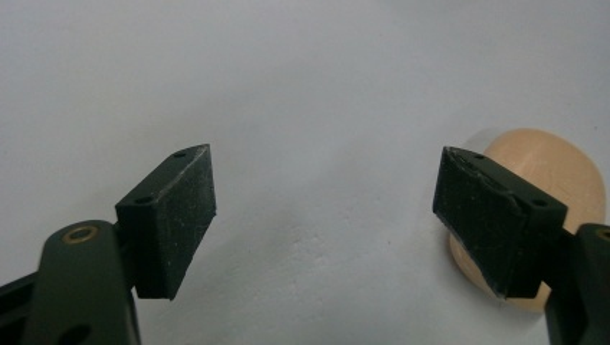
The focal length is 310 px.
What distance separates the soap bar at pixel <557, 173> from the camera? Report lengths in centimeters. 14.6 cm.
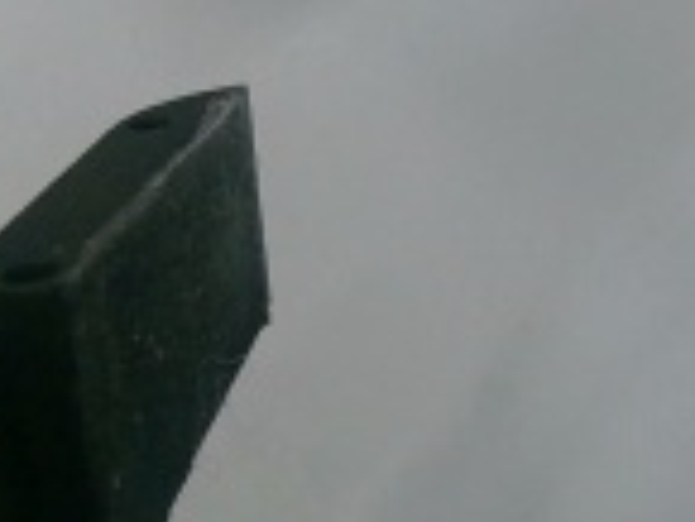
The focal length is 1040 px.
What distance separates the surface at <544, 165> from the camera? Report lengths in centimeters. 19.5 cm.
